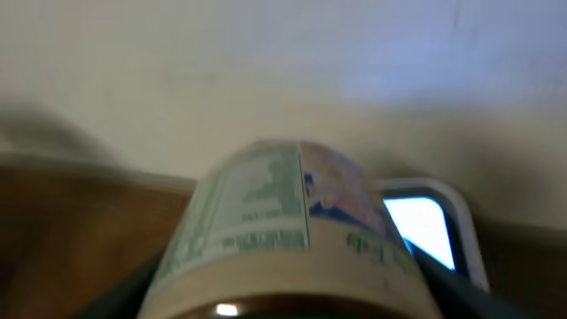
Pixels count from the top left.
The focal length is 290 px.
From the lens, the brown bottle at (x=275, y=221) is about 66 millimeters away.
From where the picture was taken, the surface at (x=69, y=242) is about 365 millimeters away.
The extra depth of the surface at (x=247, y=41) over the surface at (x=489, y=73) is 37 millimeters.
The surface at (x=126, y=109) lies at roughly 296 millimeters from the camera.
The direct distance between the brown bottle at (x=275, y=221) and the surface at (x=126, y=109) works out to 287 millimeters.
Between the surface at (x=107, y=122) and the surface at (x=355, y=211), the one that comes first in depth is the surface at (x=355, y=211).
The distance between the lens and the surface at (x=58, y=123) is 374 millimeters.
